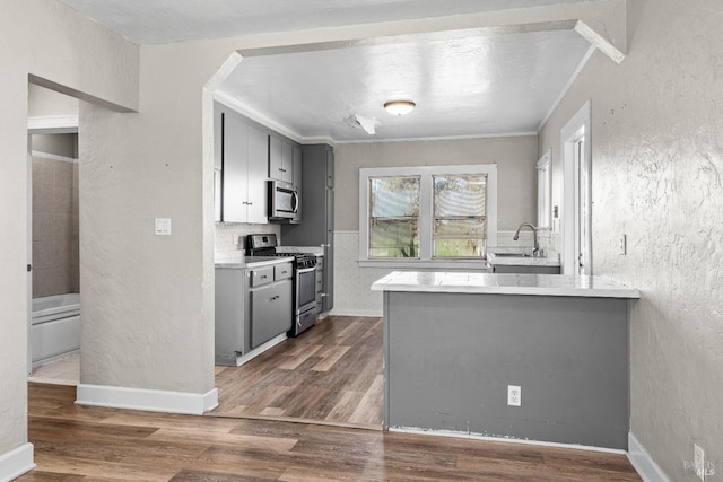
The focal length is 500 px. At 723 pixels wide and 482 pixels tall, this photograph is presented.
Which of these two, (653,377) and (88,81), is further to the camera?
(88,81)

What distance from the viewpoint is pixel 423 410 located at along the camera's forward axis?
9.27 feet

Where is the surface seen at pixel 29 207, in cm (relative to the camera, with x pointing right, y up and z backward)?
(-287, 29, -436)

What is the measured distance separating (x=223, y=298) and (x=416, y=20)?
277cm

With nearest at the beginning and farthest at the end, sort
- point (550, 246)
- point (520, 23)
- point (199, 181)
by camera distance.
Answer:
point (520, 23)
point (199, 181)
point (550, 246)

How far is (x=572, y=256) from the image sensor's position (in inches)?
160

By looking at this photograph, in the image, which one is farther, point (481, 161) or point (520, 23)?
point (481, 161)

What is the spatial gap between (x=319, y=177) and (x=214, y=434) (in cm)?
414

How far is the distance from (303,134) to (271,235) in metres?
1.34

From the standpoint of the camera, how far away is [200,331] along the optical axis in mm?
3209

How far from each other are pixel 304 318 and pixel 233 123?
7.48 feet

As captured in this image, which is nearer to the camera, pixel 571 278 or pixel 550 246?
pixel 571 278

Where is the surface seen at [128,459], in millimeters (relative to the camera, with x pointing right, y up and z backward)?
(-1165, -1095, -2516)

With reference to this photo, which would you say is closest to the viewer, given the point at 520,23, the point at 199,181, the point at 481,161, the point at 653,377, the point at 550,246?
the point at 653,377

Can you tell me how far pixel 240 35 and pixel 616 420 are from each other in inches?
120

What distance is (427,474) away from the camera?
2.35m

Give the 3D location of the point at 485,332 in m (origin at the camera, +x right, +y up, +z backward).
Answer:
(0.67, -0.50, -2.74)

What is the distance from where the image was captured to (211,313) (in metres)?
3.33

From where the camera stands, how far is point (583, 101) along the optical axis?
3572 mm

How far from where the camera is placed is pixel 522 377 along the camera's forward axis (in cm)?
269

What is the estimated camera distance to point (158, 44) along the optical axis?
3.26 m

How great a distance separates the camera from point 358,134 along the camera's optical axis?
6.36 m

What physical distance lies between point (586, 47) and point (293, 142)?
3692mm
